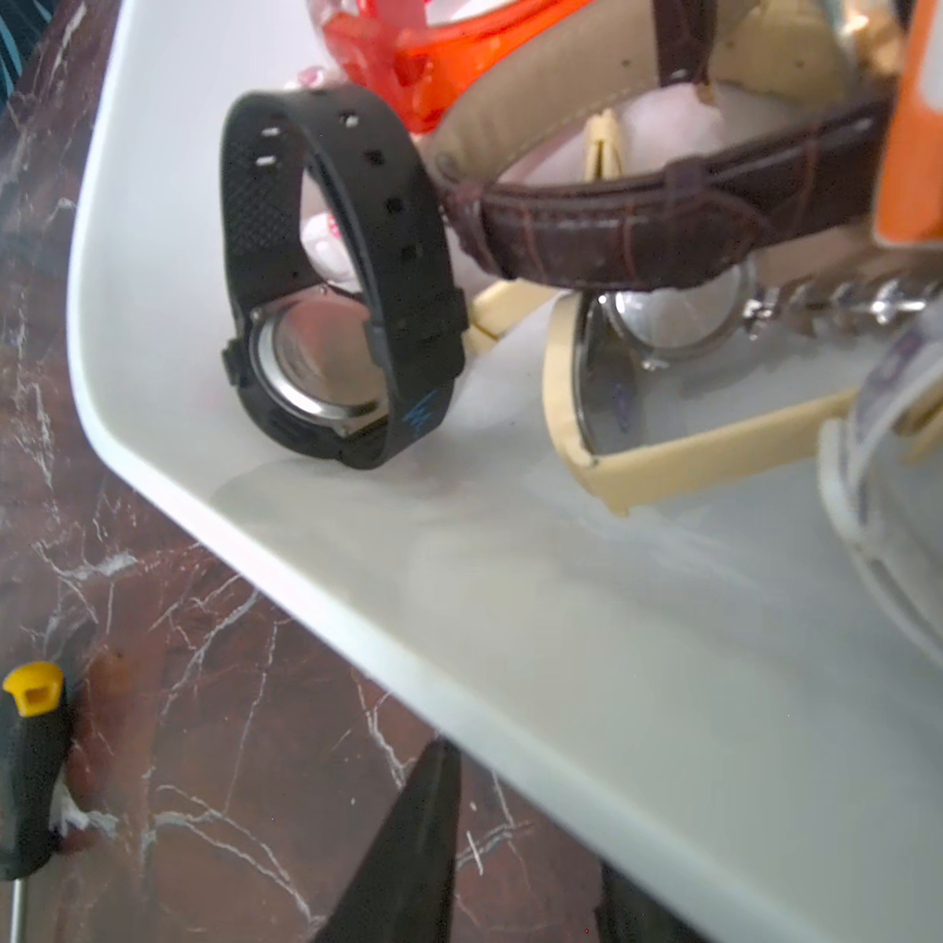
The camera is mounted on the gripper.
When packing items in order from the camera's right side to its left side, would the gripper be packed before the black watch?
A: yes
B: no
A
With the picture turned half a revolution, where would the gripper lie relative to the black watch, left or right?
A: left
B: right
A
